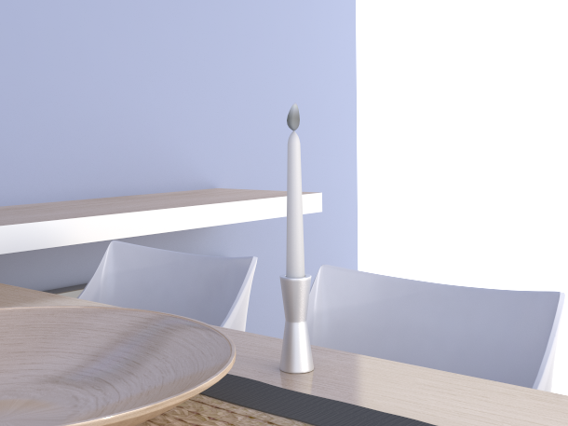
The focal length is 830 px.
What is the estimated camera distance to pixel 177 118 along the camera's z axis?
2.77 metres

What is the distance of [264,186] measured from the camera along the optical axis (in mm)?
3143

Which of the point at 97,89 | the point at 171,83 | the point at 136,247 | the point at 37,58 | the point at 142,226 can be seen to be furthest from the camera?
the point at 171,83

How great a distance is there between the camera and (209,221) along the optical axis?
2257 mm

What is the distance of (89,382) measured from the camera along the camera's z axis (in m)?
0.95

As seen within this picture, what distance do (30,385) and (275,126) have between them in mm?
2294

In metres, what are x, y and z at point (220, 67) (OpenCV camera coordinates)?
(-0.23, -0.52, 2.92)

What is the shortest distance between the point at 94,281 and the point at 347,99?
1.95m

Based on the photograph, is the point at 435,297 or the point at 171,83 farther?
the point at 171,83

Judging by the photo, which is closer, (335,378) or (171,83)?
(335,378)

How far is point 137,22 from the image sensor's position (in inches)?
103

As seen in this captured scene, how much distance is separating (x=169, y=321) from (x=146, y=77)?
175 centimetres

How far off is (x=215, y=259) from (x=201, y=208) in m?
0.51

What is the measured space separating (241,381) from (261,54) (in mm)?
2212

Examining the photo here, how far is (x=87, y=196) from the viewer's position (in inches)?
98.1

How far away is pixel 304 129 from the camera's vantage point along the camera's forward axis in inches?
131

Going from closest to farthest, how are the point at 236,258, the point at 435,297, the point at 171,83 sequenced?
the point at 435,297
the point at 236,258
the point at 171,83

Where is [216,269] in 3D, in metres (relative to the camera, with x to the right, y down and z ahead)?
(-0.14, 0.12, 1.73)

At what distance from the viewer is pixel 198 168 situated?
2859 mm

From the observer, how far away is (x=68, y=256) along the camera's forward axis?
2448mm

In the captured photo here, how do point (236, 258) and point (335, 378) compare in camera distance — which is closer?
point (335, 378)

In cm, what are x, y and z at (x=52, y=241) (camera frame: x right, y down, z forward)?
(-53, 7, 186)

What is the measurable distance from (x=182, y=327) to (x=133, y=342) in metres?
0.06
